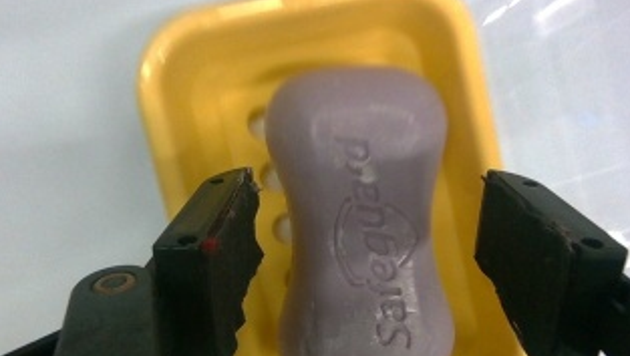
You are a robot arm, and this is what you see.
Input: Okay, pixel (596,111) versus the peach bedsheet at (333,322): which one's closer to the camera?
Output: No peach bedsheet visible
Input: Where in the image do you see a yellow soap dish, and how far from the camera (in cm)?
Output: (174,69), 12 cm
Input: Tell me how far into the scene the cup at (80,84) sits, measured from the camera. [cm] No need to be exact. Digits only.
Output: Cup not visible
